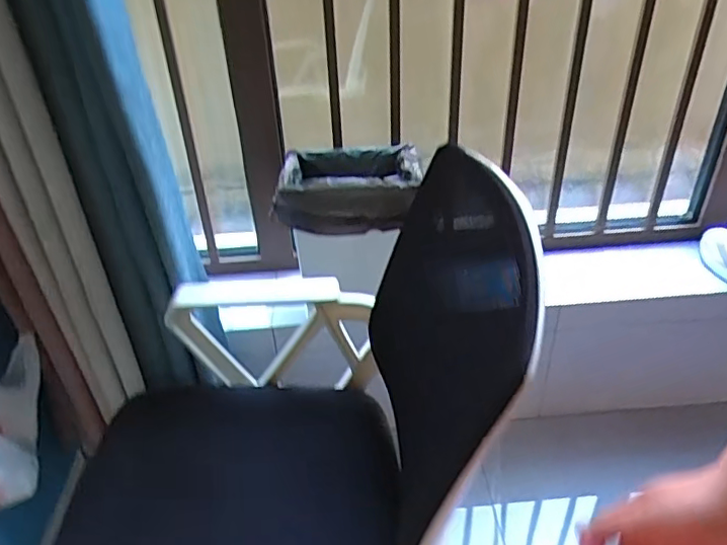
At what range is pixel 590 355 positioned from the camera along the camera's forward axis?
1.241 meters

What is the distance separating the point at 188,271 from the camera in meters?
1.035

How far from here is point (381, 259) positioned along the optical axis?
117.4 centimetres

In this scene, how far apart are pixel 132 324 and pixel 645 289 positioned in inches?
42.32

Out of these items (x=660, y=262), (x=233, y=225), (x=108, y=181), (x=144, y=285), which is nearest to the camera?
(x=108, y=181)

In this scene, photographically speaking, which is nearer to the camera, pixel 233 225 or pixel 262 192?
pixel 262 192

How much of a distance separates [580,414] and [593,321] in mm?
286

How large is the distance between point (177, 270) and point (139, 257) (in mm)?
67

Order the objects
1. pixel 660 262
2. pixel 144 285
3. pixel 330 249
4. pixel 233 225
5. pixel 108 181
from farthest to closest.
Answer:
pixel 233 225 → pixel 660 262 → pixel 330 249 → pixel 144 285 → pixel 108 181

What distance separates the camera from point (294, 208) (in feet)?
3.594

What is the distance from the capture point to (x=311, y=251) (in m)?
1.171

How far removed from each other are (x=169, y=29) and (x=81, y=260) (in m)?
0.573

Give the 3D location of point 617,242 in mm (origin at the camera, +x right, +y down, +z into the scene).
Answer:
(565, -66, 1330)

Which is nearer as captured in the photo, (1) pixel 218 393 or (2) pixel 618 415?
(1) pixel 218 393

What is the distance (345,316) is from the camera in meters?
0.904

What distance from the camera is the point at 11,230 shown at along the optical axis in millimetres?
923

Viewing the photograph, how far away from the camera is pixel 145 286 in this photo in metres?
1.018

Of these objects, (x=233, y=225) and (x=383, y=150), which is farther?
(x=233, y=225)

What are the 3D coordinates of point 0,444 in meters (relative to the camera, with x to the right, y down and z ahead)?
(-0.568, 0.269, 0.936)

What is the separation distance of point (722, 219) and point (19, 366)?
57.57 inches

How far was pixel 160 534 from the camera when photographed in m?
0.865

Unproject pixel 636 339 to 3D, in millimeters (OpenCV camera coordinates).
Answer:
(570, 141, 1248)

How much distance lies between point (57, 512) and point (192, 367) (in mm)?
429
